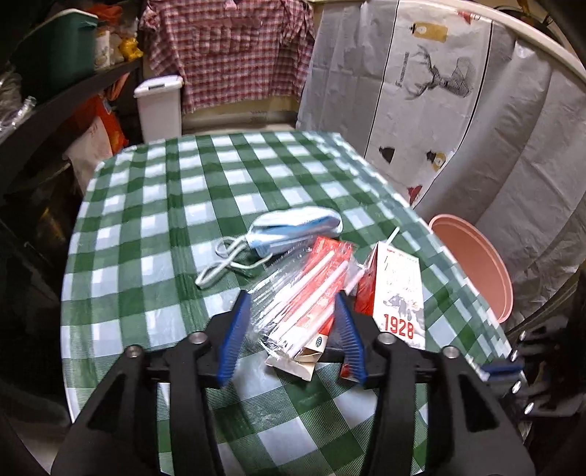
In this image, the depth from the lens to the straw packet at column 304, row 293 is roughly 16.1 cm.
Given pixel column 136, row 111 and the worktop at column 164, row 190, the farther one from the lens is pixel column 136, row 111.
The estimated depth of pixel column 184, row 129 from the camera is 97.9 cm.
